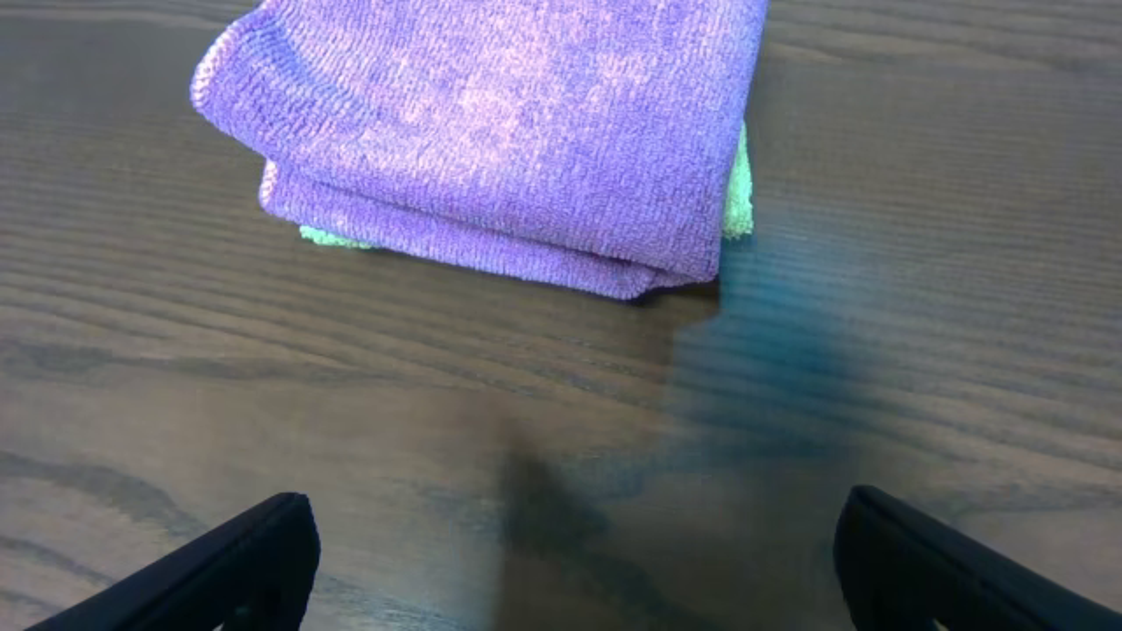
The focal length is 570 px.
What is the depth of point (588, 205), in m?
0.151
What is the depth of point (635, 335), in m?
0.199
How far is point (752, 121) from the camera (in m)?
0.240
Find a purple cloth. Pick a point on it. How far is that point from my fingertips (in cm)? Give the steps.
Where the fingertips would meet: at (557, 518), depth ~ 9.5 cm
Purple cloth: at (497, 137), depth ~ 15.0 cm
Forward = object depth - fingertip depth = 15.0 - 9.5 = 5.5 cm
Right of the fingertips ~ -1.7 cm
Down from the fingertips ~ -8.1 cm
Straight-line distance = sqrt(forward**2 + right**2 + down**2) = sqrt(5.5**2 + (-1.7)**2 + (-8.1)**2) = 9.9 cm
